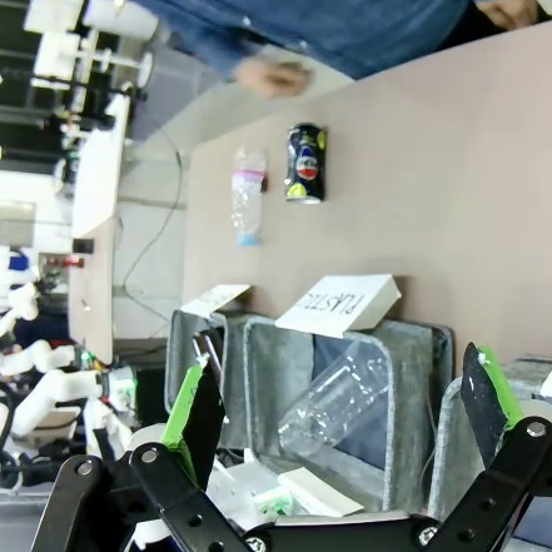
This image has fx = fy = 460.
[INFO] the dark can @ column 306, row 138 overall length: 12 cm
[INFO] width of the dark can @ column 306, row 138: 5 cm
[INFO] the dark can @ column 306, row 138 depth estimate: 64 cm
